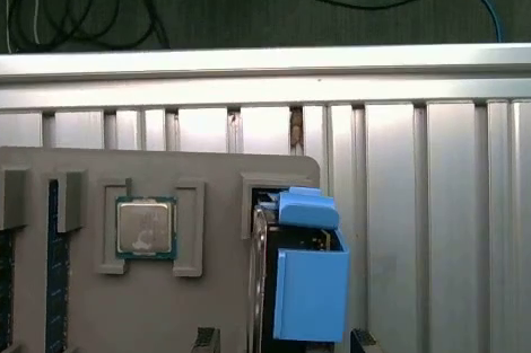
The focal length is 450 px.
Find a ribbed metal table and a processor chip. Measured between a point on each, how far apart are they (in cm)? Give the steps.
Ribbed metal table: at (487, 238), depth ≈ 29.0 cm
Processor chip: at (146, 228), depth ≈ 26.8 cm
Offset in the image plane ≈ 21.7 cm
Depth offset = 29.0 - 26.8 = 2.2 cm
Total distance = √(offset in the image plane² + depth offset²) = √(21.7² + 2.2²) = 21.8 cm
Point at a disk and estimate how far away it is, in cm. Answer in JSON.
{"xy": [289, 288], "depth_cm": 12.6}
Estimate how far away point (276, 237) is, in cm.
12.9
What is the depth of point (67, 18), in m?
1.122
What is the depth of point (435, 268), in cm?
29.0
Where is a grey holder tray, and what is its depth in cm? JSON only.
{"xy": [154, 321], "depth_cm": 28.0}
